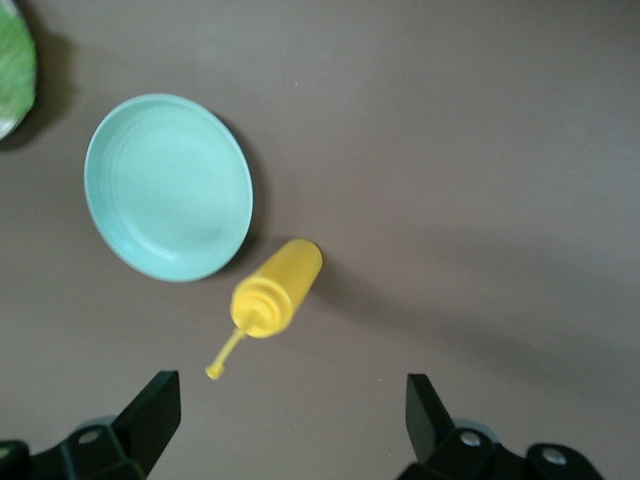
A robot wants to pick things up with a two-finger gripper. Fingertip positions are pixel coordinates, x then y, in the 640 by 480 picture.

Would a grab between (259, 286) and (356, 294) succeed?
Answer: No

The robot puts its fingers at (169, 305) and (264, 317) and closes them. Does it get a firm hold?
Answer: No

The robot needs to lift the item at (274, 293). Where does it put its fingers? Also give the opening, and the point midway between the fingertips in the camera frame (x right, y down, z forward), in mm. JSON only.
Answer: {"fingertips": [[236, 269], [302, 324]], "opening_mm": 69, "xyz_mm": [-43, 45, 313]}

